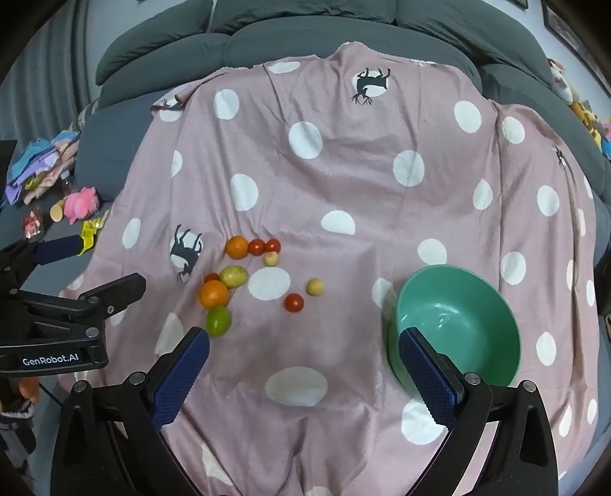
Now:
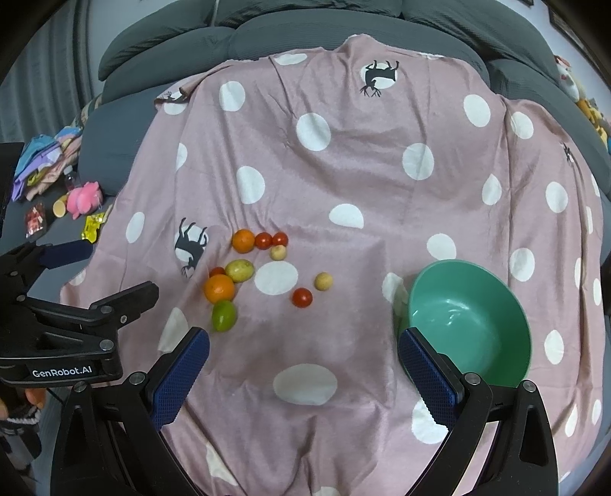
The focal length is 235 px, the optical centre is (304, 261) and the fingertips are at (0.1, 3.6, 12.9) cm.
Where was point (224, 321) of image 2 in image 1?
[219, 326]
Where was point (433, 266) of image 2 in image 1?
[423, 270]
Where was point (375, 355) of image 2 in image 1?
[364, 358]
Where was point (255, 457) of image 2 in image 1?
[249, 458]
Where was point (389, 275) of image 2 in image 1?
[379, 280]
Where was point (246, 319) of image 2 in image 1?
[240, 324]
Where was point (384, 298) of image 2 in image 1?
[374, 303]
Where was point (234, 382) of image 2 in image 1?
[228, 385]
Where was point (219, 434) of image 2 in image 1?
[215, 436]
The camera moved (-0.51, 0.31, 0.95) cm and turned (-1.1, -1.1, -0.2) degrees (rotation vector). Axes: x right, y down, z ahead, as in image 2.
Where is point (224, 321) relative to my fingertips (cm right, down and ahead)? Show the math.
Same point in image 1: (219, 326)
Lens distortion: small
Without the rotation = (219, 326) rotated by (1.1, 1.1, 0.2) degrees = (224, 320)
Shift in y = 320 − 321 = -1 px, too small to triangulate
Depth ≈ 28.8 cm
Right of the camera ≈ -10.4 cm
Down from the camera ≈ 7.9 cm
Offset = (right, down, depth) − fingertips = (-10.4, 7.9, 28.8) − (0.1, 3.6, 12.9) = (-10.5, 4.3, 15.9) cm
If I closed now, would that point be between the fingertips? no
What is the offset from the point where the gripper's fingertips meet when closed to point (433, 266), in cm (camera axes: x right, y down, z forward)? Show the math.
Same point in image 1: (423, 270)
Lens distortion: too large to triangulate
Depth ≈ 27.7 cm
Right of the camera ≈ 17.0 cm
Down from the camera ≈ 0.6 cm
Offset = (right, down, depth) − fingertips = (17.0, 0.6, 27.7) − (0.1, 3.6, 12.9) = (16.9, -3.0, 14.8) cm
If I closed now, would that point be between the fingertips? no
